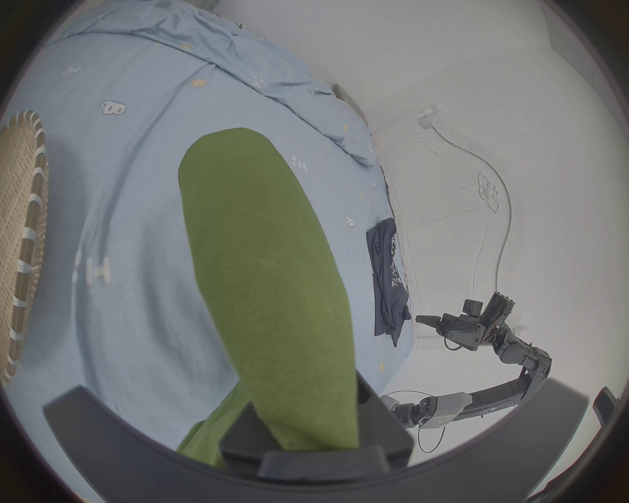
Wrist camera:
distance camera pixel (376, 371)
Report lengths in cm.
44.0 cm.

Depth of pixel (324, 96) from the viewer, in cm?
51.6 cm.

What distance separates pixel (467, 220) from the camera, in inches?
26.4 in.

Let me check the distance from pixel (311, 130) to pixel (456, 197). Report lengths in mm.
805 mm.

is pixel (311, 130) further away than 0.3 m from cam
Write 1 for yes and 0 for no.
1

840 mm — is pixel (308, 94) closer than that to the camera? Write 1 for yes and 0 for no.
1

